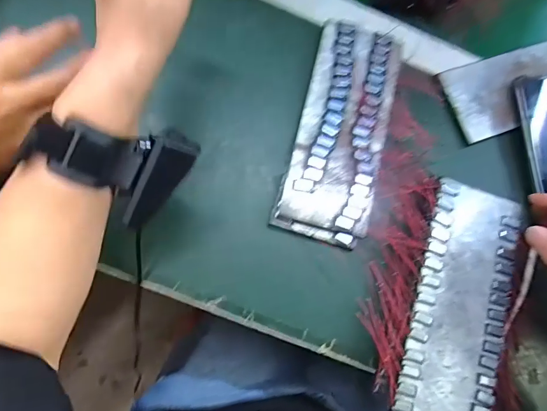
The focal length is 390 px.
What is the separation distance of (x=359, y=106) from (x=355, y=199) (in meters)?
0.092

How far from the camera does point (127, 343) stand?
96.7cm

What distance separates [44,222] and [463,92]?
0.399m

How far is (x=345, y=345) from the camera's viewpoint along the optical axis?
0.336 m

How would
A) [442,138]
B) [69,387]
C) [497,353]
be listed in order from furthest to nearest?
[69,387] → [442,138] → [497,353]

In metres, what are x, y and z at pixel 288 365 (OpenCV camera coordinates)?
(0.018, 0.196, 0.472)

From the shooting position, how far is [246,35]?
38.3 cm

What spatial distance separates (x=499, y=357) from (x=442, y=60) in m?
0.287

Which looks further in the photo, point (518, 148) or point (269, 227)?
point (518, 148)

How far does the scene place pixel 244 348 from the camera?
485mm

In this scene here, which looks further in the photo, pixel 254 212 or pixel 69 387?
pixel 69 387

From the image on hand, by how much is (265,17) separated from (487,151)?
263mm

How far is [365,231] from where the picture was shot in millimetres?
342

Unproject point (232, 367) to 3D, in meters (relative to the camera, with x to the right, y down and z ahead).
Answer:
(-0.049, 0.194, 0.462)

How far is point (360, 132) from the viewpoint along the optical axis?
361 millimetres

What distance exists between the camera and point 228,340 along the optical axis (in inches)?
19.49

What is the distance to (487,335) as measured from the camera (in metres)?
0.322

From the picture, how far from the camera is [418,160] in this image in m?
0.359

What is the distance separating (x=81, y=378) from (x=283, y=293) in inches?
32.89

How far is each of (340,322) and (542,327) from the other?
208 mm

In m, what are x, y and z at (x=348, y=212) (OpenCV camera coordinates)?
(0.067, 0.006, 0.343)

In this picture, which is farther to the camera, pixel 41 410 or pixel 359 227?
pixel 359 227

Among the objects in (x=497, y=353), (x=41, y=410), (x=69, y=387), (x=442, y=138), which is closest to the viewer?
(x=41, y=410)
